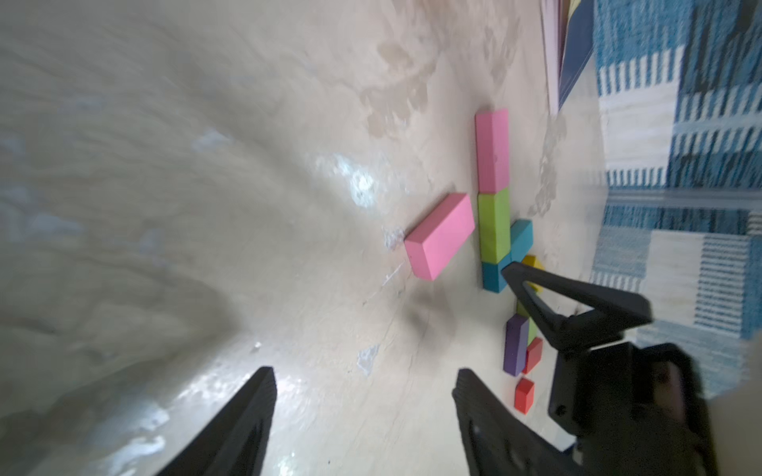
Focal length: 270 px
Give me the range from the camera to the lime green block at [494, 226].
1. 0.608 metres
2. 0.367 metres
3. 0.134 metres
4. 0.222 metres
4. 0.222 metres
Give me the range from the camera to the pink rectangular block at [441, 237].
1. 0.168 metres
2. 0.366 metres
1. 0.168 metres
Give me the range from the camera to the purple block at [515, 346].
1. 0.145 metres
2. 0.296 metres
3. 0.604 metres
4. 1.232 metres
2. 0.296 metres
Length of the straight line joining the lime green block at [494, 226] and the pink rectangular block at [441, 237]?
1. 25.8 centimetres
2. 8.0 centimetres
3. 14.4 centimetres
2. 8.0 centimetres
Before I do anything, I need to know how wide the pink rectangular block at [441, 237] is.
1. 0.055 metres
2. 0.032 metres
2. 0.032 metres
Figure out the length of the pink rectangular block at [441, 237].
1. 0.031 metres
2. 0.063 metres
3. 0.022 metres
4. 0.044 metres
2. 0.063 metres
